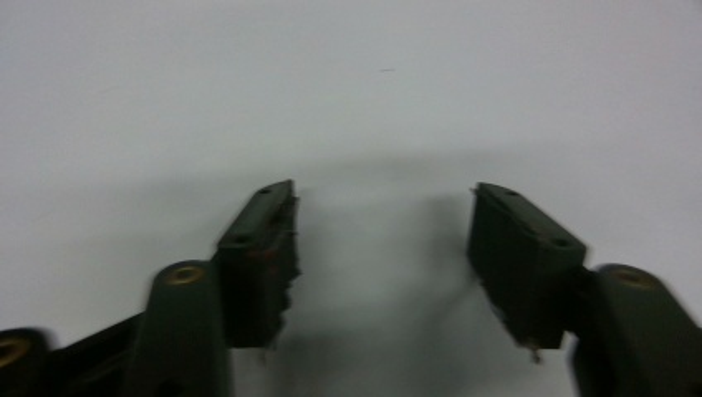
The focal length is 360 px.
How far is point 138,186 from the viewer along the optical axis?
0.14 meters

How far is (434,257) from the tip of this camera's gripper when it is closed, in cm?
3.1

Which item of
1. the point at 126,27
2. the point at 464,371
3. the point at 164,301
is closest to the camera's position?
the point at 164,301

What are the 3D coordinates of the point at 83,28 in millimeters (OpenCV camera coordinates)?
(-125, -80, 167)

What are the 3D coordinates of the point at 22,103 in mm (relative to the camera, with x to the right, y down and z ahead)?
(-140, -41, 152)

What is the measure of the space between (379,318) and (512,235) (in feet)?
0.20

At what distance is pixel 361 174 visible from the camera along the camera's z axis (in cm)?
14.2

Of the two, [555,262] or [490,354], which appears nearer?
[555,262]

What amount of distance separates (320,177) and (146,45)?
0.341 feet

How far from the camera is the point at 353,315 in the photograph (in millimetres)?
125

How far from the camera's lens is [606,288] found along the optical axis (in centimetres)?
6.3

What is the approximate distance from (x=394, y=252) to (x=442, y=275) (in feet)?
0.06

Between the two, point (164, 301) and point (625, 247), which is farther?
point (625, 247)

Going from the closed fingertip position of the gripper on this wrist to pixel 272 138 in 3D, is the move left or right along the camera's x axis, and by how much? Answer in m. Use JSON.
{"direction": "left", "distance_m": 0.042}

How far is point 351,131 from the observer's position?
0.484 feet

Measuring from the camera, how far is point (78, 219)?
13.4 centimetres

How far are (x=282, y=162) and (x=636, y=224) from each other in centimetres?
13.8

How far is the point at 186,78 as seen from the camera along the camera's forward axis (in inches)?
6.14

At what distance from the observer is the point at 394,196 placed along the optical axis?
0.456 feet

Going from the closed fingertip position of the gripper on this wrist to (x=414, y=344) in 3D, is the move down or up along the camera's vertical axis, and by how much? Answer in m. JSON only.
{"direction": "down", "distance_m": 0.042}

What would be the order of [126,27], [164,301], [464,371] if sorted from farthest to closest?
[126,27]
[464,371]
[164,301]

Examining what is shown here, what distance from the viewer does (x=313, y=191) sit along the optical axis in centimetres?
14.0

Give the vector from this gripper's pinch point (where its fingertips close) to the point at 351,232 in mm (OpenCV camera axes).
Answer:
(-9, 5, 21)

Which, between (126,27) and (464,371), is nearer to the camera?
(464,371)

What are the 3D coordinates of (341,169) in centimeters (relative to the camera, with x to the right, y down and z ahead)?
(-0.4, -1.2, 14.2)

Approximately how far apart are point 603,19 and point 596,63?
27mm

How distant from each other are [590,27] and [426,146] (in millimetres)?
99
